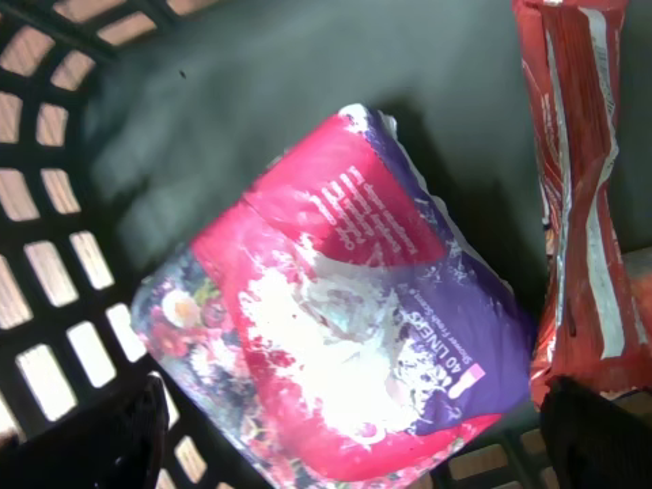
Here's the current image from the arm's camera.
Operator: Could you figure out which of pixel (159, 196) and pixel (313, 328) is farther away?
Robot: pixel (159, 196)
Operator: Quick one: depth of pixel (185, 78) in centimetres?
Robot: 20.7
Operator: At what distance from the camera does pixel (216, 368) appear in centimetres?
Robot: 17.9
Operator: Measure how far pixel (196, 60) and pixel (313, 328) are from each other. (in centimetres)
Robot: 13.3
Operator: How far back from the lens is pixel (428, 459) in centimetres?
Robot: 18.1
